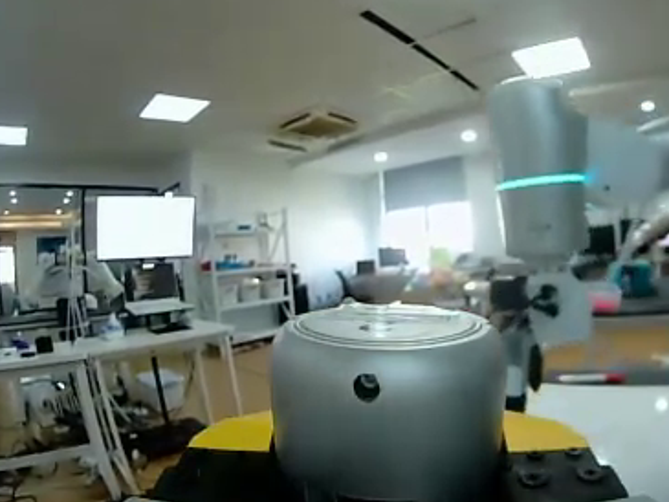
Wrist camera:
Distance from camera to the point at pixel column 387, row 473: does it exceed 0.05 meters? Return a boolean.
true

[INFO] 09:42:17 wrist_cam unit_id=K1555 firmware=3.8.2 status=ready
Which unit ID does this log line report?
K1555

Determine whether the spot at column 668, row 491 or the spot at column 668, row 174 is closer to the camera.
the spot at column 668, row 491

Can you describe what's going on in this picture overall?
This looks like a robotics lab or workshop, with a rounded grey metallic part close to the camera and a robot arm with a glowing teal band on the right. On the left are white tables, a bright screen and shelves holding containers. A window and ceiling lights brighten the room behind.

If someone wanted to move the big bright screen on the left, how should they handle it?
Hold it by its frame, with both hands

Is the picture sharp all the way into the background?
No, the background looks soft and the window and ceiling lights are washed out.

